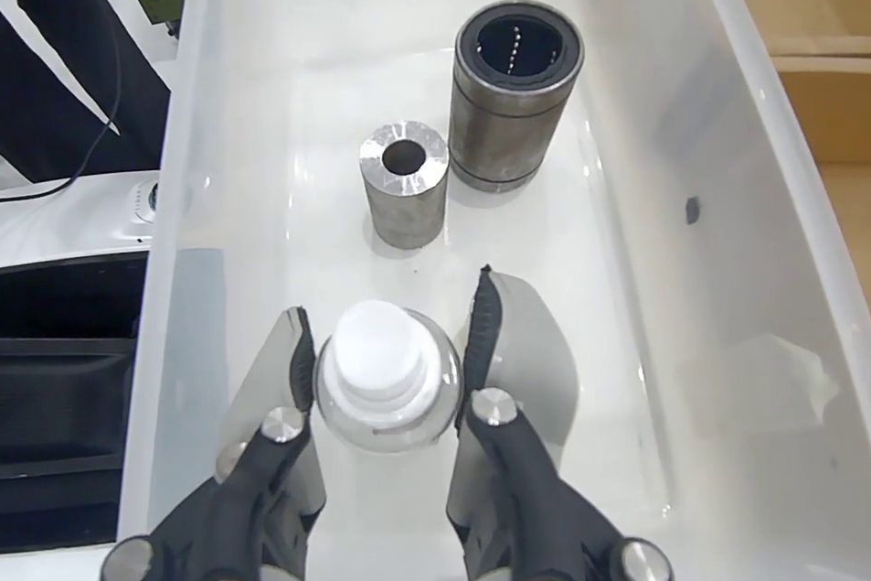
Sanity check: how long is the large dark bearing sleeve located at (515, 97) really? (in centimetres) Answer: About 8.0 centimetres
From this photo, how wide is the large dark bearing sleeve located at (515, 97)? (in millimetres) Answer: About 48 millimetres
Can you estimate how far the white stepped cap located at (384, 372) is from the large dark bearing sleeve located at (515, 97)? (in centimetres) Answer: About 12.9 centimetres
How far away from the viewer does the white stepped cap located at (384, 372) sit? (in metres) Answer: About 0.093 metres
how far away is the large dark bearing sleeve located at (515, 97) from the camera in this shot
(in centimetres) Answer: About 16.6 centimetres
